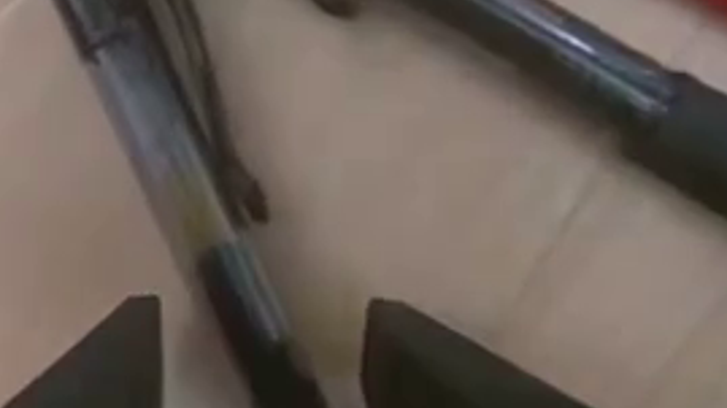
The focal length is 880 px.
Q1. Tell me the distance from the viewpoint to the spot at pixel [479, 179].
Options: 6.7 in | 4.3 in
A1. 4.3 in

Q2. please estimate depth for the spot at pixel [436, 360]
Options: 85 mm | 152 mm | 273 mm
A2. 85 mm

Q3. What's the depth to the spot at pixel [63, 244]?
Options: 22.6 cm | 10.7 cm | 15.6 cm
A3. 10.7 cm

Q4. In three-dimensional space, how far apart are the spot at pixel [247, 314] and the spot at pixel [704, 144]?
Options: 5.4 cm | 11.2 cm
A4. 5.4 cm

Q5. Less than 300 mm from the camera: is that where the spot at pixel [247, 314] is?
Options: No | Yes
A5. Yes

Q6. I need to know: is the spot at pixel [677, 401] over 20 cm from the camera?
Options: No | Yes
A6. No

